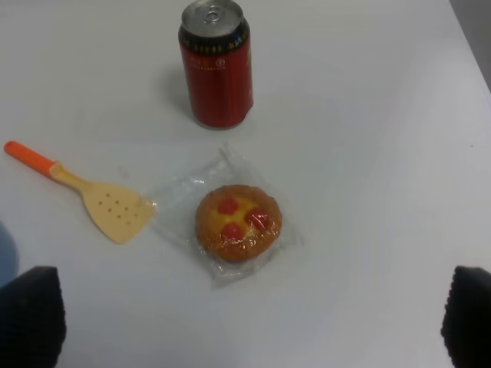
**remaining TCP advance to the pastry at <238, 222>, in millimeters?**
245 millimeters

